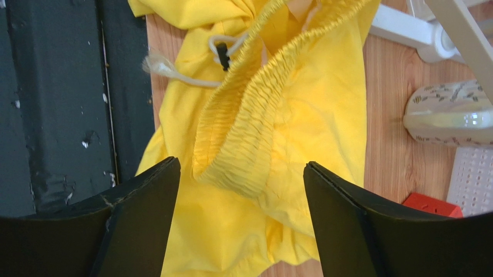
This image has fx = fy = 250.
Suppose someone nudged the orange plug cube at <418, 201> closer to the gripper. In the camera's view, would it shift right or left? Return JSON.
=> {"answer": "left"}
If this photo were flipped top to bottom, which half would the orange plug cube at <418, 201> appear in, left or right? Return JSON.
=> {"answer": "right"}
